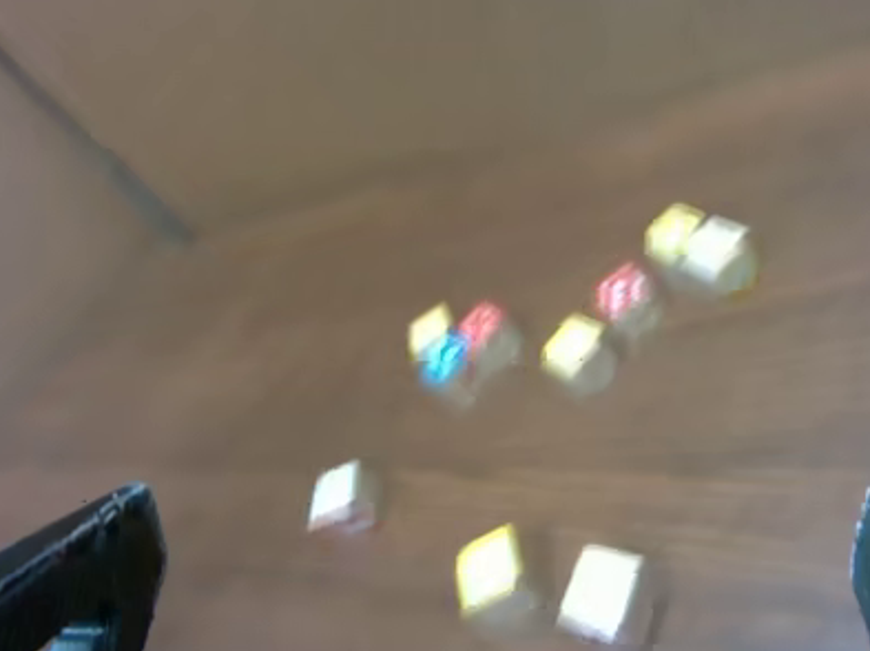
Question: Shift the hand to face the yellow block at pixel <494, 572>: how much over and up or down?
A) 1 cm left / 21 cm up B) 1 cm left / 21 cm down
Answer: B) 1 cm left / 21 cm down

Question: Give me the depth of the yellow block at pixel <494, 572>.
A) 16 cm B) 76 cm C) 35 cm
Answer: C) 35 cm

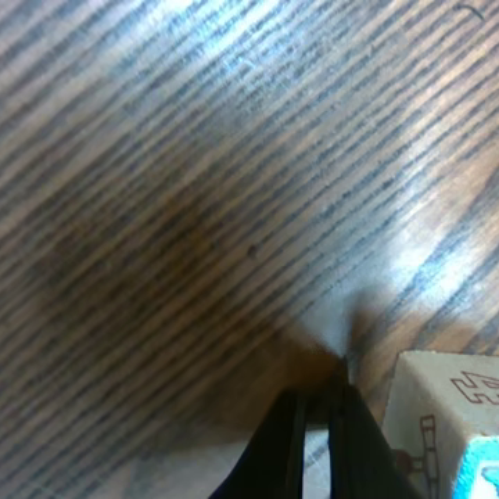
Question: Give me the depth of the pale block at pixel <474, 409>.
A) 8 cm B) 14 cm
Answer: A) 8 cm

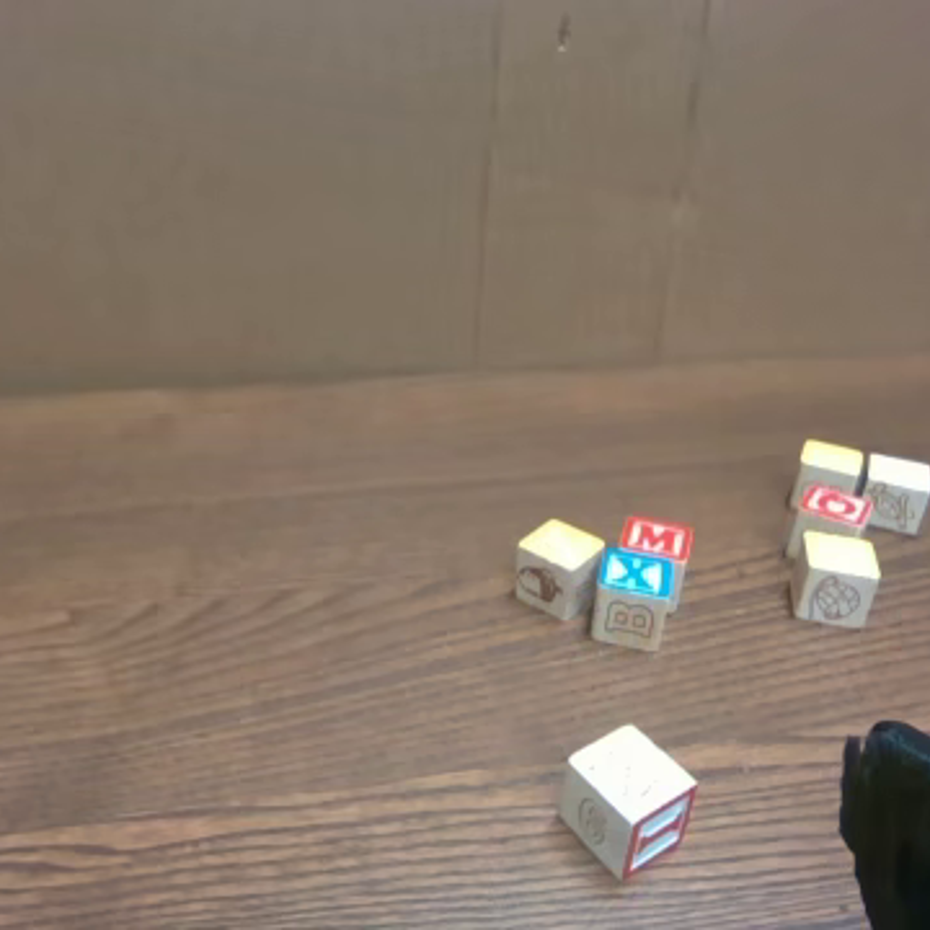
Question: Give me the depth of the white block.
A) 62 cm B) 95 cm C) 27 cm D) 41 cm
Answer: C) 27 cm

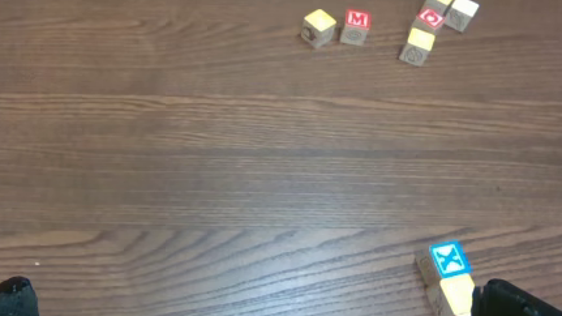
Question: Give me the depth of the teal block at pixel <447, 261>.
A) 10 cm B) 37 cm C) 20 cm D) 5 cm
Answer: B) 37 cm

